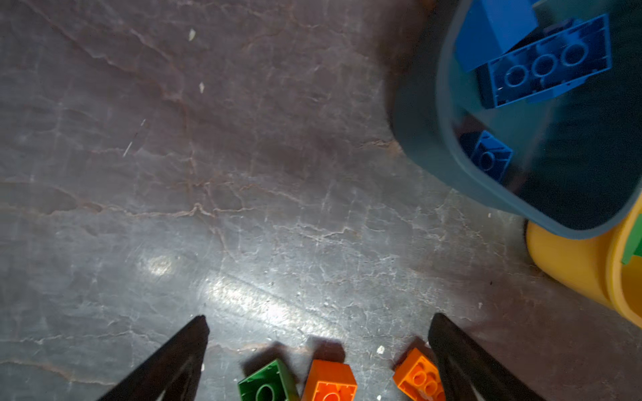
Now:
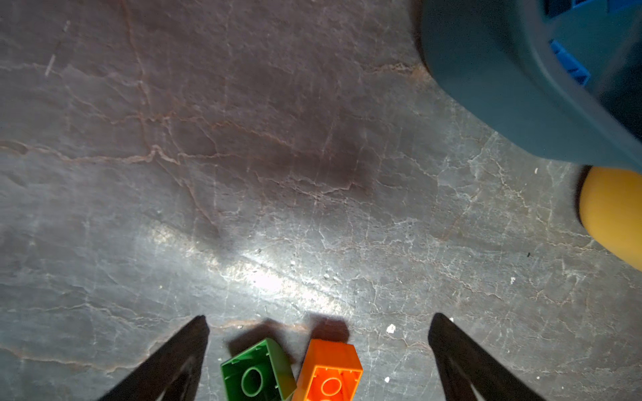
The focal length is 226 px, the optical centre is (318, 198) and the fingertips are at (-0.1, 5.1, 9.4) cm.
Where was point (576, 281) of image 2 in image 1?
[533, 305]
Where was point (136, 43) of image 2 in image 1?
[190, 132]
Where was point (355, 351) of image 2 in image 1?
[351, 370]
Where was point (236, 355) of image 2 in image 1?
[251, 374]
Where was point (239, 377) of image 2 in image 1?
[253, 394]
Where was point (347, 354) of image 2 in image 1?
[344, 372]
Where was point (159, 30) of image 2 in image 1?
[207, 123]
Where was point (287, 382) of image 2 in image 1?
[294, 398]
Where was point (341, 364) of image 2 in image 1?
[339, 380]
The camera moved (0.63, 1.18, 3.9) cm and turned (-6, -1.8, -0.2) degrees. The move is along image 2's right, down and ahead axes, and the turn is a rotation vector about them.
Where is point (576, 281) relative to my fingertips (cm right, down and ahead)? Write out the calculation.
In image 1: (533, 305)
Lens distortion: small
Corrected for the turn = (533, 305) rotated by (6, 1.8, 0.2) degrees = (537, 281)
Parallax in x = 537 - 576 = -39 px
Pixels from centre = 537 - 318 = 219 px
Depth = (focal length * move right - pixels from centre * move ahead) / parallax = (226 * 0.63 - 219 * 3.9) / (-39) = (142.38 - 854.1) / (-39) = -711.72 / (-39) = 18.2 cm
Right of the camera: about 20.9 cm
Down from the camera: about 6.3 cm
From the fingertips = (right, down, depth) - fingertips = (20.9, 6.3, 18.2) - (-0.1, 5.1, 9.4) = (21.0, 1.2, 8.8) cm
Is that point where the fingertips would close? no
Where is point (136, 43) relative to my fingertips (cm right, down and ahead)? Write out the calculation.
In image 1: (190, 132)
Lens distortion: small
Corrected for the turn = (190, 132) rotated by (6, 1.8, 0.2) degrees = (195, 106)
Parallax in y = 106 - 43 = 63 px
Pixels from centre = 106 - 198 = -92 px
Depth = (focal length * move down - pixels from centre * move ahead) / parallax = (226 * 1.18 - (-92) * 3.9) / 63 = (266.68 - (-358.8)) / 63 = 625.48 / 63 = 9.9 cm
Right of the camera: about -8.0 cm
Down from the camera: about -6.4 cm
From the fingertips = (right, down, depth) - fingertips = (-8.0, -6.4, 9.9) - (-0.1, 5.1, 9.4) = (-7.9, -11.5, 0.5) cm
Is that point where the fingertips would close? no
